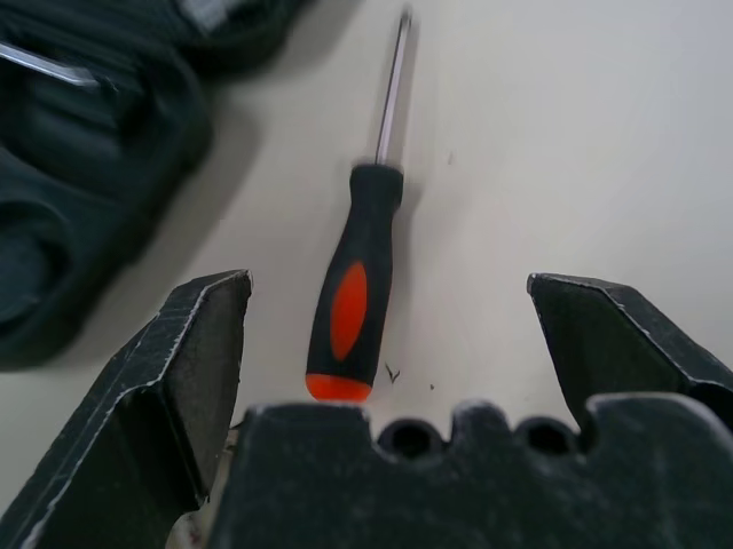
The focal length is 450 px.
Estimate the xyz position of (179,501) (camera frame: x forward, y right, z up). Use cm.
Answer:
(6.5, -2.7, -3.4)

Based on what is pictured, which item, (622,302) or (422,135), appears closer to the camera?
(622,302)

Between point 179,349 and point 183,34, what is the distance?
178 millimetres

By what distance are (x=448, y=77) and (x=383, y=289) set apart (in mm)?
109

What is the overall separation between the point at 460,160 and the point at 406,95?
41 mm

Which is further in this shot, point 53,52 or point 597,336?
point 53,52

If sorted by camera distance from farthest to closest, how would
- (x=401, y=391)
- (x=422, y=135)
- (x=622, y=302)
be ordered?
(x=422, y=135) > (x=401, y=391) > (x=622, y=302)

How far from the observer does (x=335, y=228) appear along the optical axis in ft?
0.601

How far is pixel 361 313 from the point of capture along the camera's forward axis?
168mm

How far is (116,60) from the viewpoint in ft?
0.622

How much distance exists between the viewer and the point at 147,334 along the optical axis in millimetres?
65

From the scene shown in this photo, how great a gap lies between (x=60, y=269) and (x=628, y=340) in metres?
0.175

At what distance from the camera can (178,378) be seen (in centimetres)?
6.1

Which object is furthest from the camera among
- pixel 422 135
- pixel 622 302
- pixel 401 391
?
pixel 422 135

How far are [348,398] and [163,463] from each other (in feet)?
0.339

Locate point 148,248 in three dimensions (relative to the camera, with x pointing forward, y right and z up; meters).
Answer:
(0.180, -0.085, 0.009)

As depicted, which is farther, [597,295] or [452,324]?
[452,324]

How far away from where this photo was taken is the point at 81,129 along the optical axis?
0.186 meters

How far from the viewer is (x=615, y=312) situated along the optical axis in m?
0.072

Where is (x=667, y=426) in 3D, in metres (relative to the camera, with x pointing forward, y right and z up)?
(0.050, 0.034, -0.017)

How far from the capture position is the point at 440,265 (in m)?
0.178

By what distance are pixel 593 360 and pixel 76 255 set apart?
0.163 metres

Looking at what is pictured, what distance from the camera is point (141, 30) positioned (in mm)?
189
